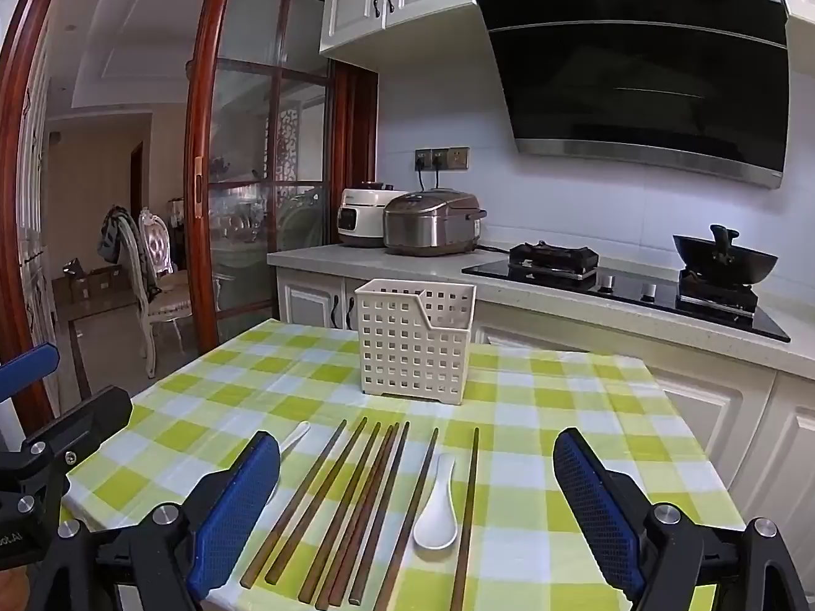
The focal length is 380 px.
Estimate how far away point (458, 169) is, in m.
1.41
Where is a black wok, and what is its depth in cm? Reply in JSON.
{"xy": [726, 265], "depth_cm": 63.1}
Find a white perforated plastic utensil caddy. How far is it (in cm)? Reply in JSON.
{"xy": [416, 326], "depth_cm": 47.7}
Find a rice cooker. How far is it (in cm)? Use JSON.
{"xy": [361, 212], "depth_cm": 133.1}
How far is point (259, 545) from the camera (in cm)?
26.5
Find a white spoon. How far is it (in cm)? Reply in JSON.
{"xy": [437, 528], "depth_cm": 28.8}
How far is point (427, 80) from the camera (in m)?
1.36
